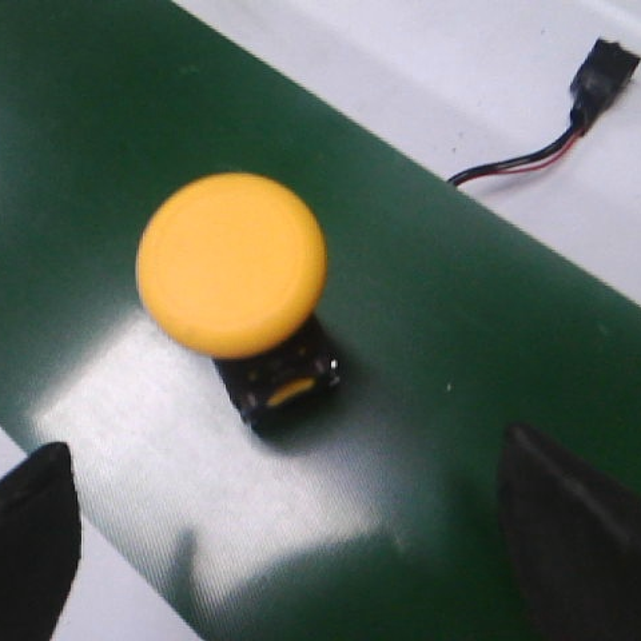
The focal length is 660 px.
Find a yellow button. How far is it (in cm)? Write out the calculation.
Location: (233, 250)
Endpoints: (165, 331), (298, 198)
Span in the image = √((298 − 165)² + (331 − 198)²) = 188 px
Actual span ≈ 2.8 cm
Distance from the camera = focal length × actual span / span in the image = 660 × 2.8 / 188 = 9.8 cm
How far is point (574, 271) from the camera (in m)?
0.20
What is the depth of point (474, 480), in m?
0.18
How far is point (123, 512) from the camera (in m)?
0.18
